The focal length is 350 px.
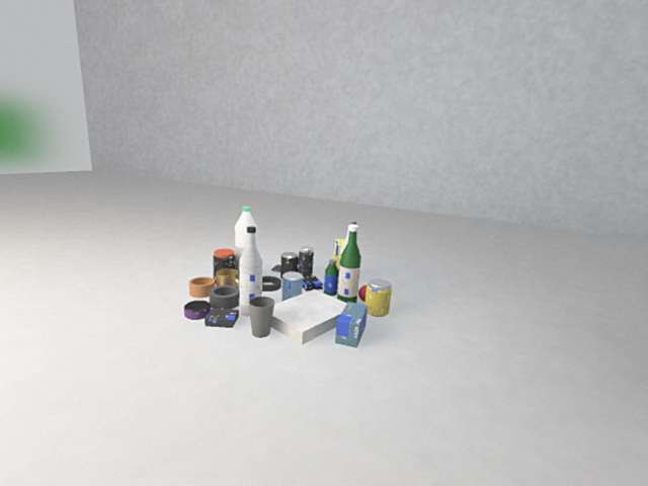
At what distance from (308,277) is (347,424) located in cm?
78.1

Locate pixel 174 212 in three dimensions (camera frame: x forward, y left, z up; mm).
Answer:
(2713, 1153, 238)

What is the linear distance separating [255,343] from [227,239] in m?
1.15

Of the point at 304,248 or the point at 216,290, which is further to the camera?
the point at 304,248

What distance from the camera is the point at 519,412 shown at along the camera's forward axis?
0.82 meters

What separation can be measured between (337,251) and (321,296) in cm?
26.4

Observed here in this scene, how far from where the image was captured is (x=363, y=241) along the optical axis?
2.23 m

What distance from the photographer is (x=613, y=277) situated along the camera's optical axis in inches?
72.69

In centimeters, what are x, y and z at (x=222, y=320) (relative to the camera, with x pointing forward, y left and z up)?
(109.9, 31.8, -24.2)

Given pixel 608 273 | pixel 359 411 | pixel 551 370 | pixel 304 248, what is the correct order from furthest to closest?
pixel 608 273 → pixel 304 248 → pixel 551 370 → pixel 359 411

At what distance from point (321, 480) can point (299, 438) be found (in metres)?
0.10

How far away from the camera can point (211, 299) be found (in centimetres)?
122.3

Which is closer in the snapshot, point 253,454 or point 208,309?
point 253,454

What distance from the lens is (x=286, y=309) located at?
45.66 inches

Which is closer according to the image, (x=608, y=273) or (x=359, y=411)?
(x=359, y=411)

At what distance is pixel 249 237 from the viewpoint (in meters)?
1.14

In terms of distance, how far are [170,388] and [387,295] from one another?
72.1 centimetres

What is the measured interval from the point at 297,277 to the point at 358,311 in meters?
0.27

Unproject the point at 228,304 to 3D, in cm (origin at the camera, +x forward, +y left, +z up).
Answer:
(121.9, 33.2, -21.2)

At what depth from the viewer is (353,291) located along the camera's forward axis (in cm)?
129.6

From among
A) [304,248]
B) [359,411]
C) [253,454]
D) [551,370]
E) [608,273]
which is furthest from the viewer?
[608,273]

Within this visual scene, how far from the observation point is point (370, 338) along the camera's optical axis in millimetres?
1100

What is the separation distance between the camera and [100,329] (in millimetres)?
1050
